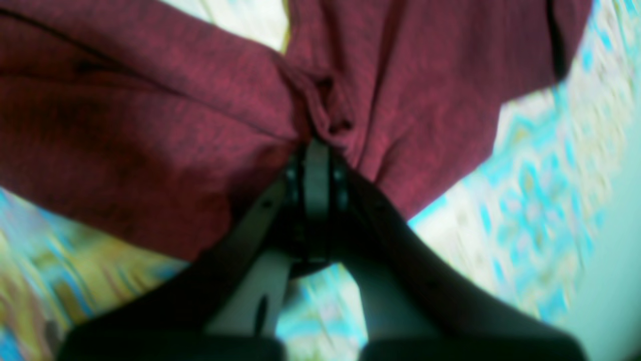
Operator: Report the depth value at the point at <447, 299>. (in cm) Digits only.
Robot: 5.2
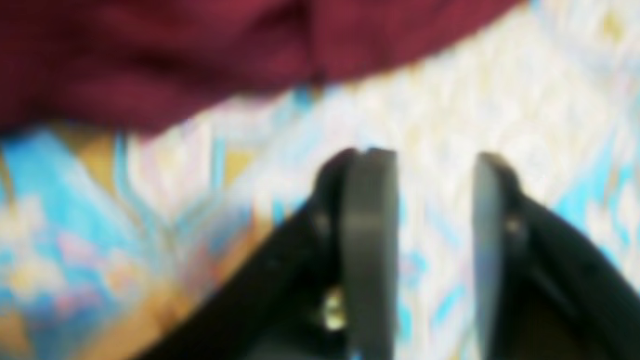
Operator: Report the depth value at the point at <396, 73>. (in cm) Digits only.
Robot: 20.3
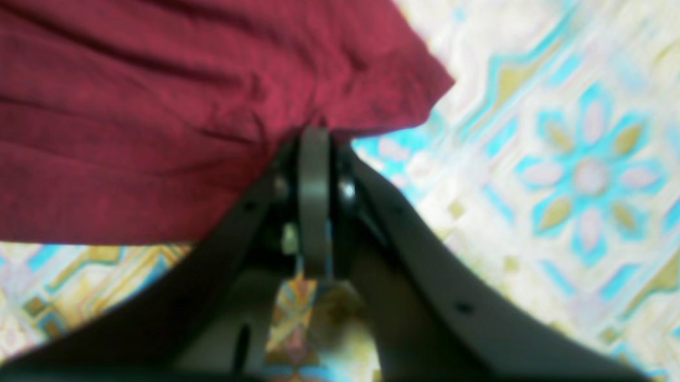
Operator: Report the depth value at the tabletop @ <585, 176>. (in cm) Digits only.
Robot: 15.9
